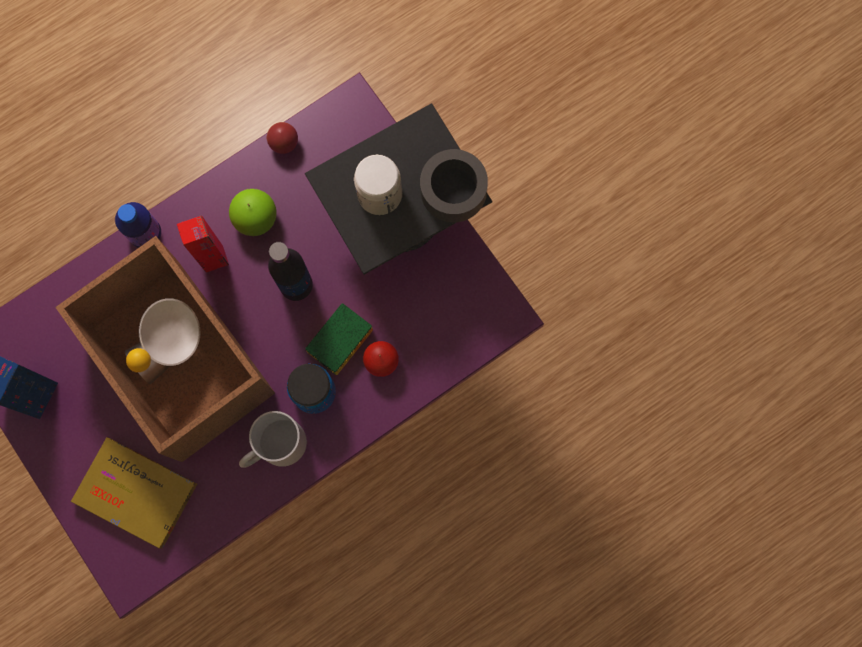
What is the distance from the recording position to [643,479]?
107.52 inches

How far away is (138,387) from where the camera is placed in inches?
80.88

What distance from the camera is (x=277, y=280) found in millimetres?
1952

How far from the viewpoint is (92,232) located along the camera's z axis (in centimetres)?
286.1

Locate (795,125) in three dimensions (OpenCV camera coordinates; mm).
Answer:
(906, -490, 2900)

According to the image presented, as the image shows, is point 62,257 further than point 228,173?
Yes

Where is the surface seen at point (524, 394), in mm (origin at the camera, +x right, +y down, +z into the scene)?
(223, 169, 2773)

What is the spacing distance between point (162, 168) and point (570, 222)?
1.02 metres

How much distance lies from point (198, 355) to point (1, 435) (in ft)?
3.11

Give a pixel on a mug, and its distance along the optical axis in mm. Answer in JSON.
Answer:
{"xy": [275, 441], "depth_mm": 2033}

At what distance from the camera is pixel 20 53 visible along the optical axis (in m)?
2.96

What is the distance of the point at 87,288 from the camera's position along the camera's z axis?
75.54 inches

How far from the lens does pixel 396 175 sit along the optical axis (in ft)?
6.09

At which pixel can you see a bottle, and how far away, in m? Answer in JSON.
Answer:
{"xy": [289, 272], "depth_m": 1.928}

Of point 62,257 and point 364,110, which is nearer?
point 364,110

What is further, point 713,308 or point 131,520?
point 713,308

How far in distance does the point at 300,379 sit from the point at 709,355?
3.965 feet

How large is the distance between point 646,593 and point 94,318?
4.611 ft

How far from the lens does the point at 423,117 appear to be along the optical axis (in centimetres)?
198.3
